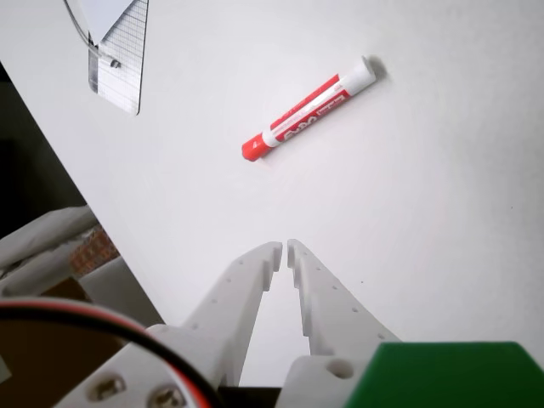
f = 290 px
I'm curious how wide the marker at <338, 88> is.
About 1.6 cm
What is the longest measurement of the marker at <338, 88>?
About 11.1 cm
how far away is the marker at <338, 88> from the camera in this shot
About 18.8 cm
